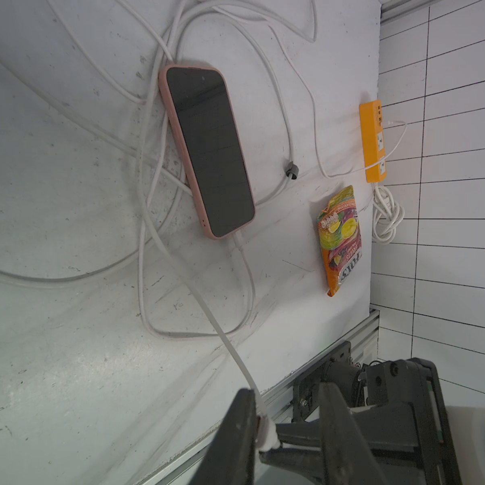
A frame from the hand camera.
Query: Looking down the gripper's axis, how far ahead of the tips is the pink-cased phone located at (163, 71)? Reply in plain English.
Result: The fingertips would come level with the pink-cased phone located at (163, 71) after a forward move of 8 inches.
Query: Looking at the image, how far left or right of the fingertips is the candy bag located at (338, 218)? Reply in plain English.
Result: With respect to the gripper tips, the lateral displacement of the candy bag located at (338, 218) is 4 inches to the right.
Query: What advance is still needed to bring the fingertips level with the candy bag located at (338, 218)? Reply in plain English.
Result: Moving straight along its axis, the tool tip reaches the level of the candy bag located at (338, 218) after 15 inches.
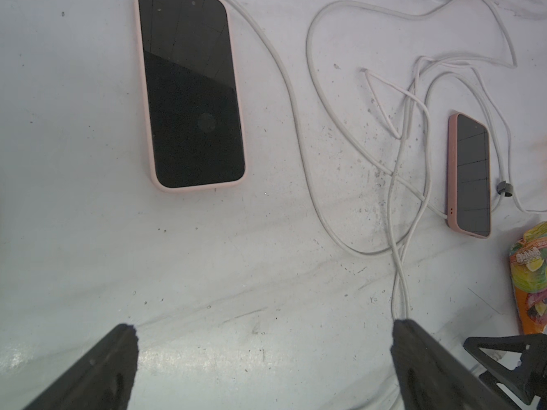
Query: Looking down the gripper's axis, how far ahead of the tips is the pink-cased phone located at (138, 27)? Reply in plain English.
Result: The fingertips would come level with the pink-cased phone located at (138, 27) after a forward move of 6 inches.
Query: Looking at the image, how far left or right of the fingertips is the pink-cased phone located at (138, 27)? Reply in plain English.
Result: With respect to the gripper tips, the lateral displacement of the pink-cased phone located at (138, 27) is 3 inches to the left.
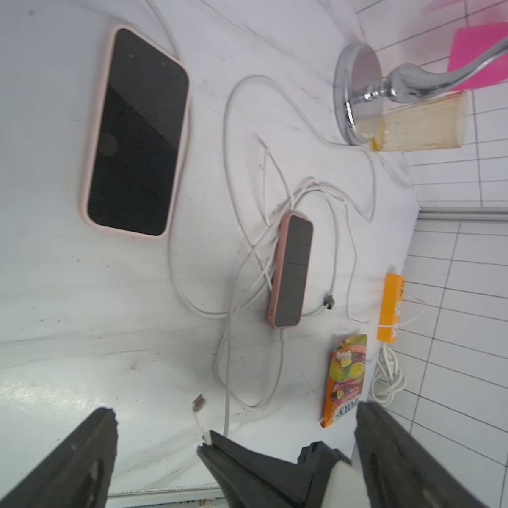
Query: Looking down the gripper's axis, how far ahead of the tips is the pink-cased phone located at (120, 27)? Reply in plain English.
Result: The fingertips would come level with the pink-cased phone located at (120, 27) after a forward move of 8 inches.
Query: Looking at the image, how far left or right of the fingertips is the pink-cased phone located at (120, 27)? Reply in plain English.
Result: With respect to the gripper tips, the lateral displacement of the pink-cased phone located at (120, 27) is 3 inches to the left.
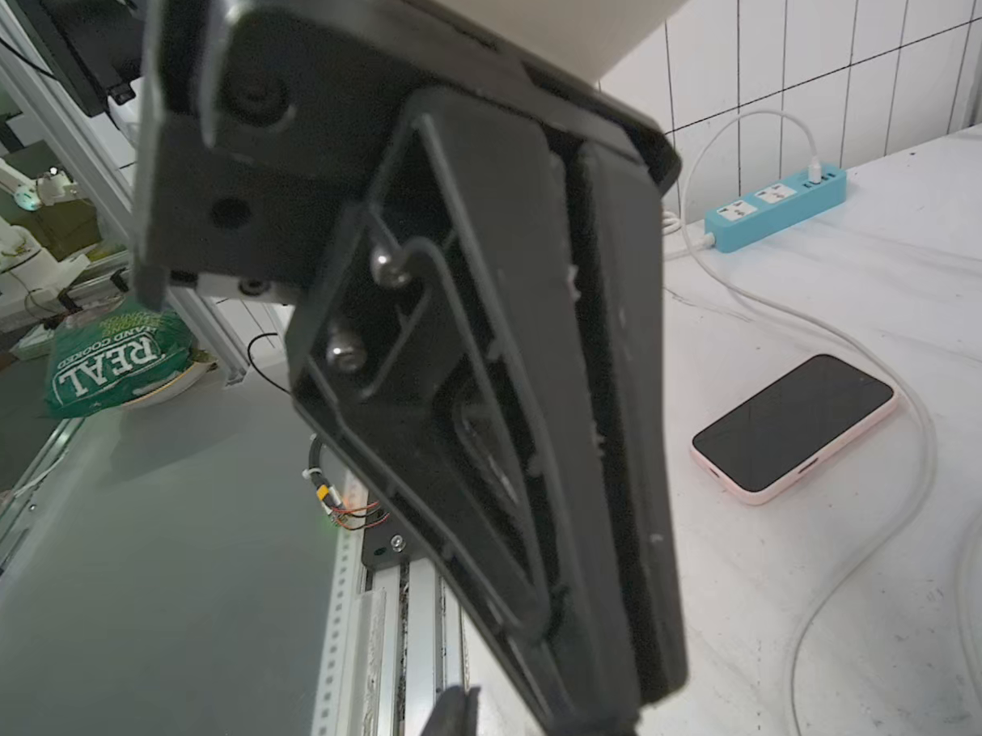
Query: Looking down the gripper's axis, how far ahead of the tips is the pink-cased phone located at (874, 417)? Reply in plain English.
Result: The fingertips would come level with the pink-cased phone located at (874, 417) after a forward move of 12 inches.
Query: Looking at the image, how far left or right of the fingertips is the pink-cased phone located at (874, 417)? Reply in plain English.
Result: With respect to the gripper tips, the lateral displacement of the pink-cased phone located at (874, 417) is 10 inches to the right.
